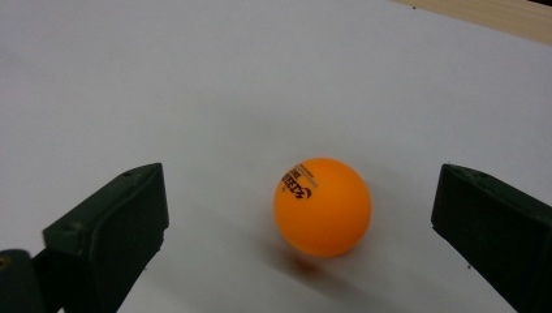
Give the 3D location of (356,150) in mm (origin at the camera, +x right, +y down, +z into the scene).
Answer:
(44, -3, 155)

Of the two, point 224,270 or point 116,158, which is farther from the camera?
point 116,158

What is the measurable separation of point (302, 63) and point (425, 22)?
9.8cm

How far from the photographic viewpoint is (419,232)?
133 millimetres

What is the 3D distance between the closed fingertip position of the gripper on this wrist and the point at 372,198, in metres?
0.05

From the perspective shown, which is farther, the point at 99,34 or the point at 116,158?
the point at 99,34

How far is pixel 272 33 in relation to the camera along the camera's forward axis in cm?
20.1

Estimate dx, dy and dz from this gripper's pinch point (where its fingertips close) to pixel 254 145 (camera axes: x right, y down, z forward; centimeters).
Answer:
(-2.0, -1.2, 4.4)

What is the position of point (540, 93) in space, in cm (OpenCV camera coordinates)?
(16.2, -3.8, 17.2)

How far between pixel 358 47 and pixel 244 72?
0.08 metres

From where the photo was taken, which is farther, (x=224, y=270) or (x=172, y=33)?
(x=172, y=33)

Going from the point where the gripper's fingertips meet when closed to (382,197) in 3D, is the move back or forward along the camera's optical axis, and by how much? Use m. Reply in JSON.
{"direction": "forward", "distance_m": 0.029}

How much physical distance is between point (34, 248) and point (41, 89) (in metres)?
0.10

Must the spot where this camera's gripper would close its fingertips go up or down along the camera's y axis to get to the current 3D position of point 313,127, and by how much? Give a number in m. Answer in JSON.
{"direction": "up", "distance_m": 0.023}

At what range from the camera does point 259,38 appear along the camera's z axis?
0.20 metres

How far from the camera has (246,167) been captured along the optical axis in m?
0.15

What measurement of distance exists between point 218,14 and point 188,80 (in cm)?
6.6

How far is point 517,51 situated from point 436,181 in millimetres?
122

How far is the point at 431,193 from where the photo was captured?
0.14m

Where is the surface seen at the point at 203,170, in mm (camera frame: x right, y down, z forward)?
(-38, 7, 149)

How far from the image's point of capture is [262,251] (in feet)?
0.42

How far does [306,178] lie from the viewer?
10.5 centimetres

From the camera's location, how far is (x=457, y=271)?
4.91 inches

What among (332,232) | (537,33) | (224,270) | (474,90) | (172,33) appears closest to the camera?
(332,232)

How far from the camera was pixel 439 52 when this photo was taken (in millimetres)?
189

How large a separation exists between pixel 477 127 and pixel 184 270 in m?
0.17

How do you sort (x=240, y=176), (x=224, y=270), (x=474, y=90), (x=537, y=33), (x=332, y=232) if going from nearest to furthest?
1. (x=332, y=232)
2. (x=224, y=270)
3. (x=240, y=176)
4. (x=474, y=90)
5. (x=537, y=33)
